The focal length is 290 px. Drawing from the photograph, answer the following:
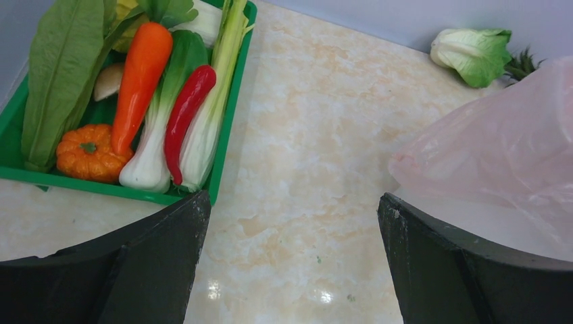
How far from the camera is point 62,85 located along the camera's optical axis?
1.081ft

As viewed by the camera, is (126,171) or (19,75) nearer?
(126,171)

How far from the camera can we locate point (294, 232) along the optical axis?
0.42 m

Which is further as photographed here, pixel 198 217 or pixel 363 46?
pixel 363 46

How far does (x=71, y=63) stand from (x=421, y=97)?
0.60 meters

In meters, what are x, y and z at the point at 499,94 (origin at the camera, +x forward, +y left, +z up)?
(0.305, -0.220, 0.071)

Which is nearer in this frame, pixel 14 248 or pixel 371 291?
pixel 14 248

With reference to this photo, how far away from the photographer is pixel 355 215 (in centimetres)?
46.0

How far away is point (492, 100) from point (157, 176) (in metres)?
0.39

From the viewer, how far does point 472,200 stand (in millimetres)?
256

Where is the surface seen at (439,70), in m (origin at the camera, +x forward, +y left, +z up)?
(0.666, -0.341, 0.211)

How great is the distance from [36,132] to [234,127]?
0.794 ft

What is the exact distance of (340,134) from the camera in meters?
0.52

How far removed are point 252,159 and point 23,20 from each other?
396mm

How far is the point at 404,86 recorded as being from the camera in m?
0.61

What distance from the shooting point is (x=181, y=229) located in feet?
0.37

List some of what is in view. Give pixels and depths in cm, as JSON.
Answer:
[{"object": "pink liner", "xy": [500, 148], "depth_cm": 26.1}, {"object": "green tray", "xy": [225, 135], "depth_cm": 38.9}]

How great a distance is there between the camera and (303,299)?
1.277 feet
